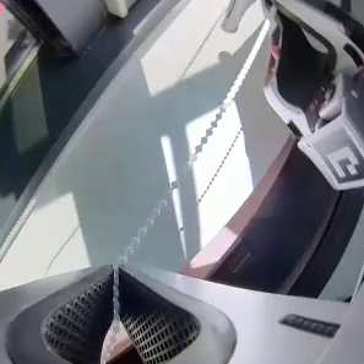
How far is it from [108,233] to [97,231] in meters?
0.017

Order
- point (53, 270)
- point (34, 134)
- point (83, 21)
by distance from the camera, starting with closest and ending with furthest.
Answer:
point (83, 21)
point (34, 134)
point (53, 270)

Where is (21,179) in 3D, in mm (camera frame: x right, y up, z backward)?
(-215, 2, -189)

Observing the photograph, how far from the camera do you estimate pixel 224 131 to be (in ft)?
0.839

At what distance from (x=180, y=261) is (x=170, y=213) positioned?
0.240 ft

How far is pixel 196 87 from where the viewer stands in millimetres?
244

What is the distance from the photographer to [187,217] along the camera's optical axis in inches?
10.19

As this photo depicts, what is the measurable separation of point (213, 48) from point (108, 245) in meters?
0.322

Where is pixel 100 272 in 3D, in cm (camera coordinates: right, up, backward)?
(-4.0, -5.0, -8.7)

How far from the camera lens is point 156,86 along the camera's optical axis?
0.235 meters

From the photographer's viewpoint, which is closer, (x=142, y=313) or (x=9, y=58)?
(x=142, y=313)

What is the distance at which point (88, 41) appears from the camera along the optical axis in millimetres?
177

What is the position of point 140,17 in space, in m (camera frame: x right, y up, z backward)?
(-0.036, 0.213, -0.192)

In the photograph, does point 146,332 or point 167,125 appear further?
point 167,125

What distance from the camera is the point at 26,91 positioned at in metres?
0.175

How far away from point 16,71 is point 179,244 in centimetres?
34.9

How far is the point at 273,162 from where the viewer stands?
0.284 meters

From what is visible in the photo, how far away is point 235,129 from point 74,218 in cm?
25.9

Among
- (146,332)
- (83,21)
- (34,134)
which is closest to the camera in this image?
(146,332)

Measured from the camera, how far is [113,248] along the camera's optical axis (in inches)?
9.69

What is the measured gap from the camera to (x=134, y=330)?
0.087 meters

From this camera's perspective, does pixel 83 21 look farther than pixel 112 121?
No

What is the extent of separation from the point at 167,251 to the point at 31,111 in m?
0.276
